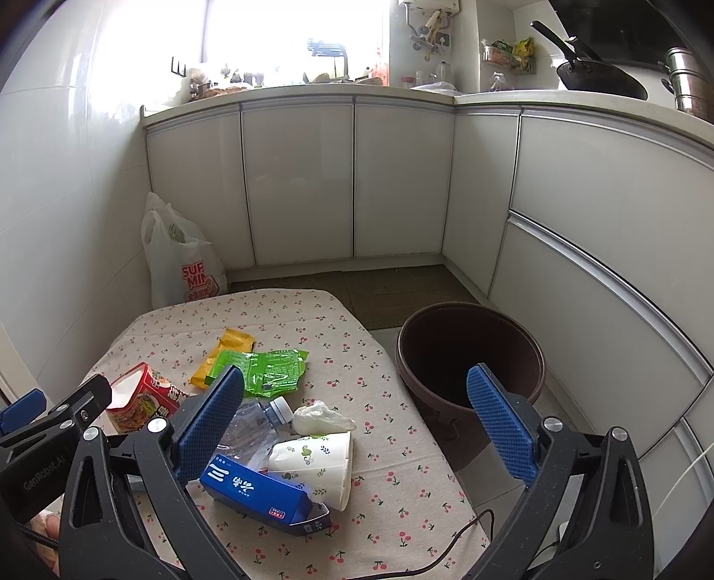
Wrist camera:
[INFO] camera-to-blue box near 259,490 distance (cm): 19.3
[INFO] proximity winner the red noodle cup near 143,393 vs the white plastic bag near 178,258: red noodle cup
[INFO] the paper cup near 317,459 range from camera (cm): 22.9
[INFO] d(the paper cup near 317,459, the blue box near 259,490) (cm): 6.7
[INFO] lens-to-crumpled white tissue near 319,417 distance (cm): 27.5
[INFO] line length the brown bin near 469,357 to the spot at pixel 236,237 (cm): 89.9
